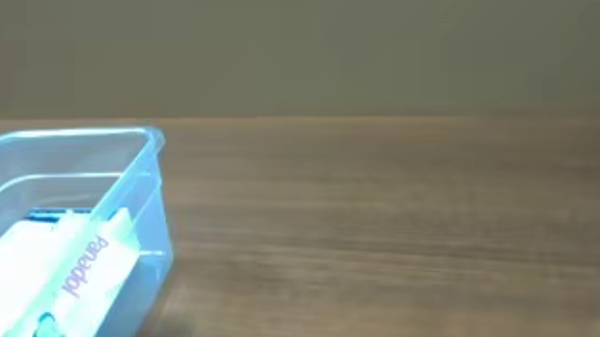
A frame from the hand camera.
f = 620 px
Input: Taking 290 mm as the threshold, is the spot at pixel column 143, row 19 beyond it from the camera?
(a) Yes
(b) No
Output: a
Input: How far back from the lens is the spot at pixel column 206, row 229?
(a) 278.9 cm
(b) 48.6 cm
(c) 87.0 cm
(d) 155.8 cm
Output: b
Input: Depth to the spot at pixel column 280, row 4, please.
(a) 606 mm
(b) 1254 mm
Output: a
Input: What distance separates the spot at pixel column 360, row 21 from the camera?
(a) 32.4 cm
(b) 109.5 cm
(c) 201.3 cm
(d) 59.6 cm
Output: d
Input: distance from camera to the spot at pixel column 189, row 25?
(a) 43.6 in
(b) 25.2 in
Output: b
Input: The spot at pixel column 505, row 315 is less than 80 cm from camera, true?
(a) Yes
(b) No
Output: a
